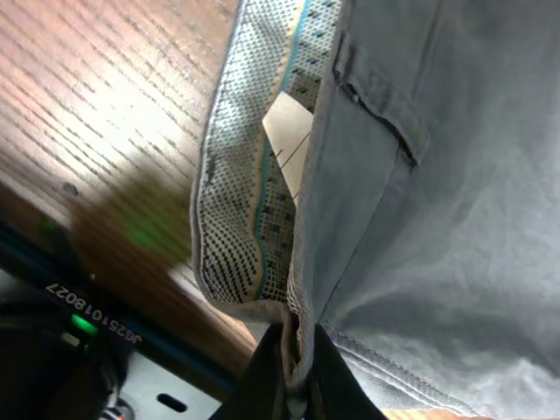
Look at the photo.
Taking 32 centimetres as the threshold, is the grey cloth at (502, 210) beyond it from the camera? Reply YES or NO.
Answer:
NO
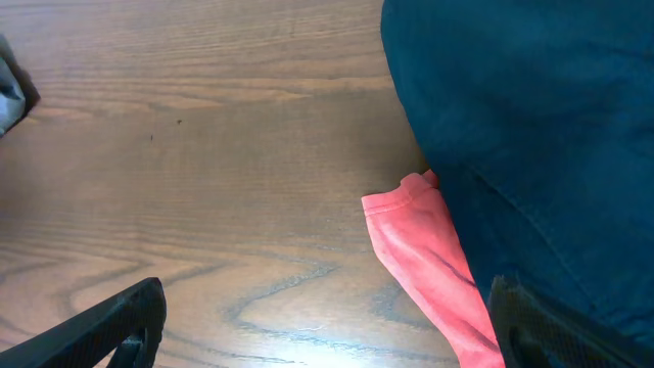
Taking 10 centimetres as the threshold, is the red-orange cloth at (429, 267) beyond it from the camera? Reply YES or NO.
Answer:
YES
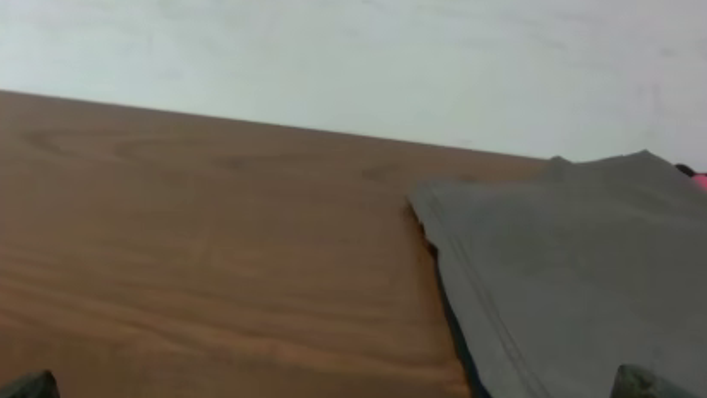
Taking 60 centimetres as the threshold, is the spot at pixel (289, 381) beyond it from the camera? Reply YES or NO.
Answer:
NO
